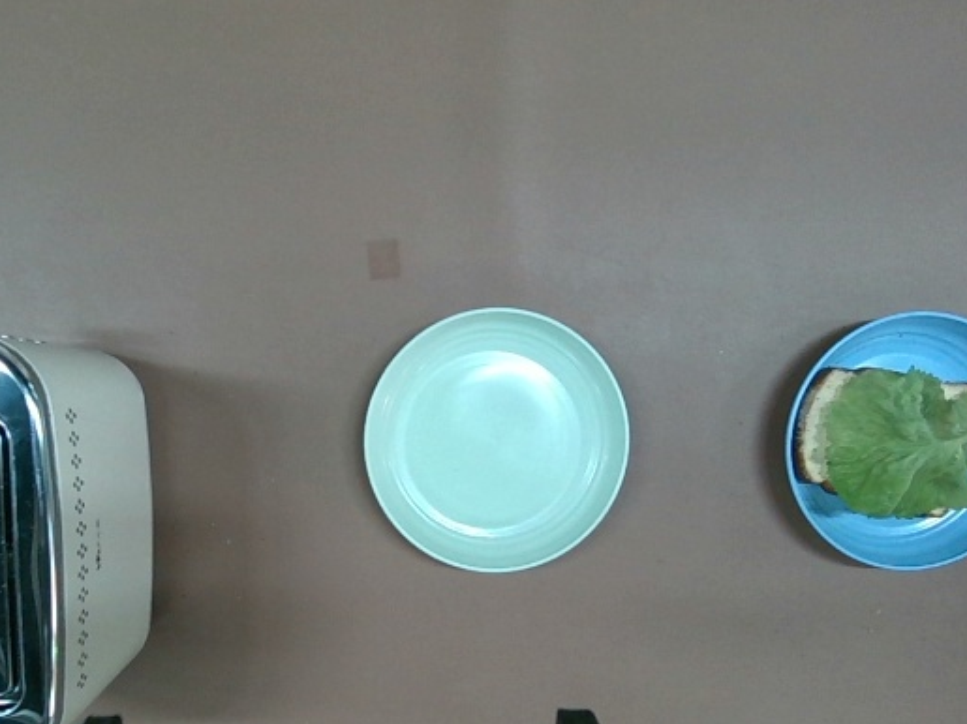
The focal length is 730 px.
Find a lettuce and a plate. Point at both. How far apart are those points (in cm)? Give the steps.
Lettuce: pixel (904, 445), depth ≈ 53.2 cm
Plate: pixel (494, 426), depth ≈ 56.2 cm
Gap across the image ≈ 29.9 cm
Depth gap = 56.2 - 53.2 = 3.0 cm
Distance = √(gap across the image² + depth gap²) = √(29.9² + 3.0²) = 30.1 cm
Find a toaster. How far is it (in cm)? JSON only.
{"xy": [12, 437], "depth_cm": 38.4}
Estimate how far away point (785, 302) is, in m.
0.564
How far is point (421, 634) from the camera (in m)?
0.582
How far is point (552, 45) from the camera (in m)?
0.545
